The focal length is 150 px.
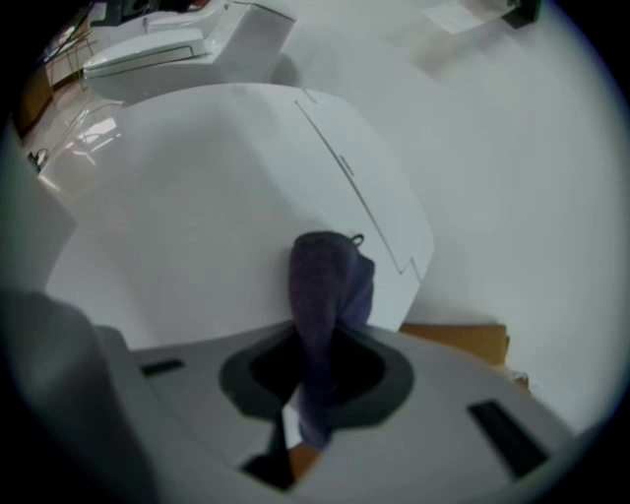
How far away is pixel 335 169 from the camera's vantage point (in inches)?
6.72

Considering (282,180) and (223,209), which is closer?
(223,209)

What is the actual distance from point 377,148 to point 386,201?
128 mm

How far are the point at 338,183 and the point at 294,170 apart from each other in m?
0.06

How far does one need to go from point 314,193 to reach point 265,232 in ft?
0.22

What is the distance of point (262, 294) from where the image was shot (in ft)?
0.34

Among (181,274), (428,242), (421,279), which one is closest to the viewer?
(181,274)

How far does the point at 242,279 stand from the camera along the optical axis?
0.329 feet

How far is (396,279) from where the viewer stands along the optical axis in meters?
0.18

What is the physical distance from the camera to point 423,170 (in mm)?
326

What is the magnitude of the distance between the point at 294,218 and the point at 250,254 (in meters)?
0.05

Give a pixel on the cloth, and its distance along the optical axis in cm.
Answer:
[328,285], 10.0 cm

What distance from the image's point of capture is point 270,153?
0.428ft

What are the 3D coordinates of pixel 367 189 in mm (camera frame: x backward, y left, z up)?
(-194, -70, 83)

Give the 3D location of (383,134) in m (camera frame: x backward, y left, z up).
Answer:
(-0.357, -0.196, 0.343)

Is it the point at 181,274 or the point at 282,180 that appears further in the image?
the point at 282,180

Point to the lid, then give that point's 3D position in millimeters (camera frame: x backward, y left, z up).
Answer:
(187,206), at (-87, 97, 32)

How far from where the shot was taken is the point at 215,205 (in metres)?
0.10

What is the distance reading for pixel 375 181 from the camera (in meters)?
0.21
